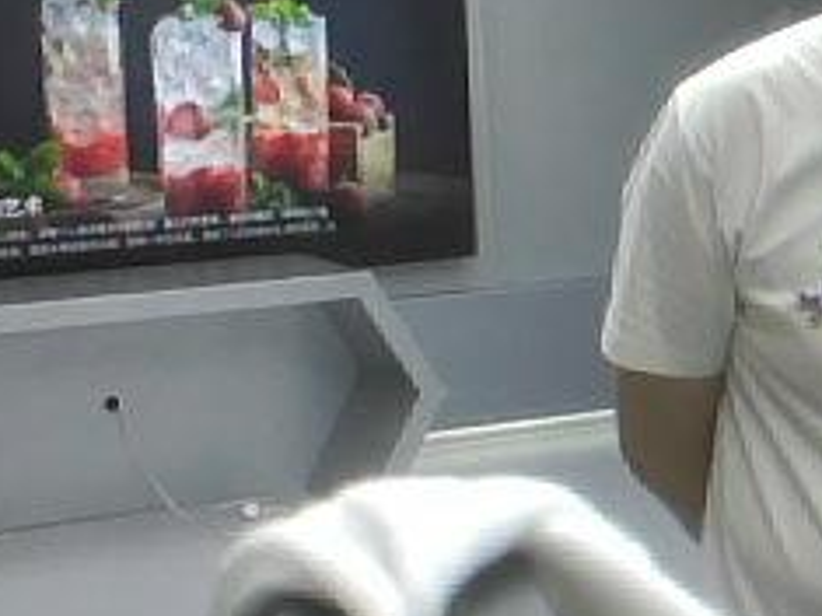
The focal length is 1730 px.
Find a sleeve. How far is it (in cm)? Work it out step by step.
Position in the image: (669, 327)
Endpoints: (661, 371), (695, 150)
Span in the image = √((695 - 661)² + (371 - 150)²) = 224 px
Real span ≈ 16.5 cm
Depth = focal length · real span / span in the image = 1730 · 16.5 / 224 = 127.4 cm
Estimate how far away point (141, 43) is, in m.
4.642
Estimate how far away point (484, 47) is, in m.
5.022
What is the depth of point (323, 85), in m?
4.820
